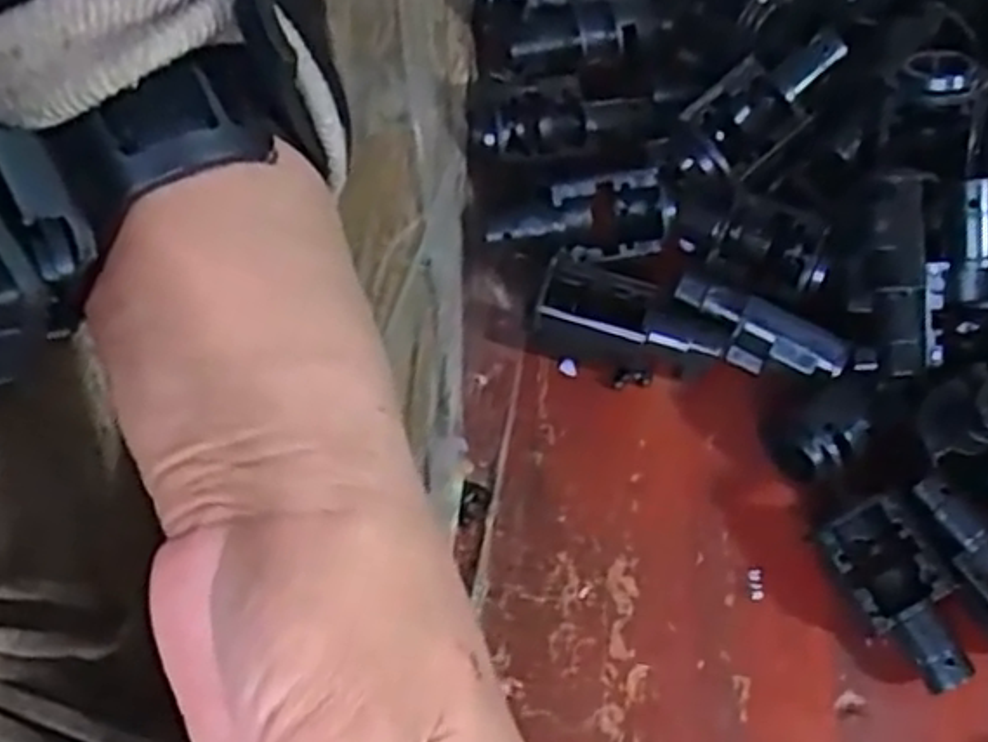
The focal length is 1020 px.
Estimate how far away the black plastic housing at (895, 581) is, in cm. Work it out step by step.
Edge pixels: (847, 508), (964, 681)
Real size ≈ 5.3 cm
Size in the image = √((964 - 847)² + (681 - 508)²) = 209 px
Depth = focal length × real size / size in the image = 1020 × 5.3 / 209 = 25.9 cm
